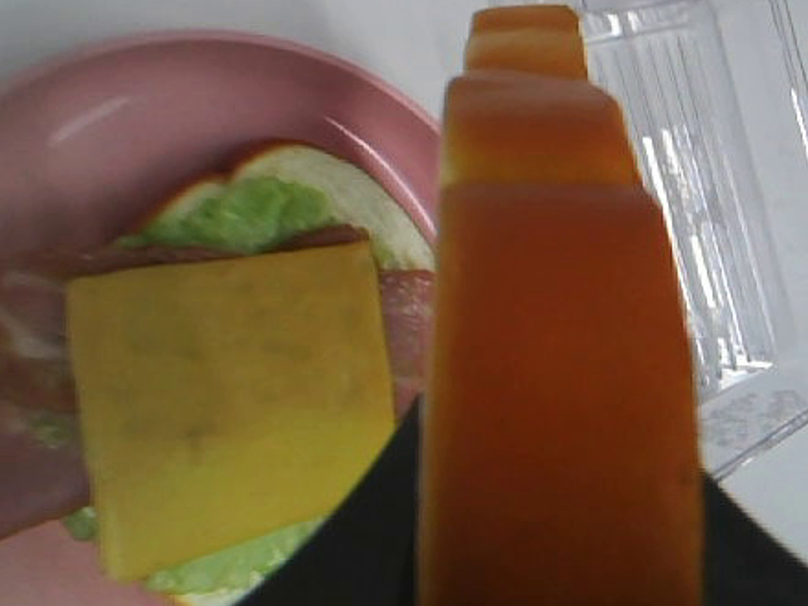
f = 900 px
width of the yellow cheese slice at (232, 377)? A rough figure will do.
3in
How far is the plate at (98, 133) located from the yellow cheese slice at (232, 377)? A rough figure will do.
3in
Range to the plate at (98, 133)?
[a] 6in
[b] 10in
b
